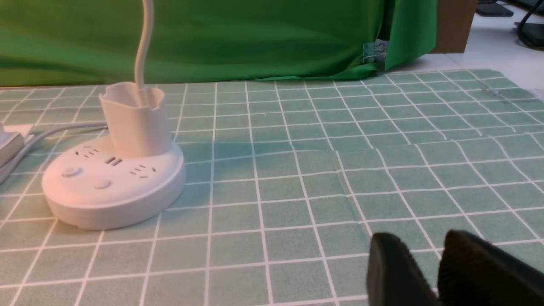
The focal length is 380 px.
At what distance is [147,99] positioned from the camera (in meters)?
0.397

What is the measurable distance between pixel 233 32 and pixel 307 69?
132 millimetres

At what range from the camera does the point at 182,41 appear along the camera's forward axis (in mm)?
605

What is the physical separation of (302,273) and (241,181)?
13.4 centimetres

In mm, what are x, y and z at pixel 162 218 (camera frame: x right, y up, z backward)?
(-111, -55, -364)

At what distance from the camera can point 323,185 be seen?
1.321 ft

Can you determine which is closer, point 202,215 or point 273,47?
point 202,215

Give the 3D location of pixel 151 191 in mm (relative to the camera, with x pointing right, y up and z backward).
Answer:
(-118, -29, -355)

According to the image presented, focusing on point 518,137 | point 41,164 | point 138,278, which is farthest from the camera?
point 518,137

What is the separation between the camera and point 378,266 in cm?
9.9

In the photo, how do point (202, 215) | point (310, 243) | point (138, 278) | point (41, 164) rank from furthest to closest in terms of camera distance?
point (41, 164)
point (202, 215)
point (310, 243)
point (138, 278)

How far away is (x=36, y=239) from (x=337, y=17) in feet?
1.630

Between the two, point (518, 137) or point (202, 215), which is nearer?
point (202, 215)

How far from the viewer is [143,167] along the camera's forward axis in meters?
0.379

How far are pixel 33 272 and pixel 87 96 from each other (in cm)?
33.8

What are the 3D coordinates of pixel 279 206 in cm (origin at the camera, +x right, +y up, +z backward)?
(0.0, -4.5, -37.7)

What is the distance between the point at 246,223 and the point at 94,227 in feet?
0.446

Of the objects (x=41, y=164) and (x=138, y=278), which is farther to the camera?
(x=41, y=164)

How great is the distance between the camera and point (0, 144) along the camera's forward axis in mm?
416

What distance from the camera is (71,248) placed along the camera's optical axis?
334 millimetres

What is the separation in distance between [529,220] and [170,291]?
1.065ft

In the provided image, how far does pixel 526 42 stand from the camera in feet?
2.543

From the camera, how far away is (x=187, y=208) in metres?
0.375
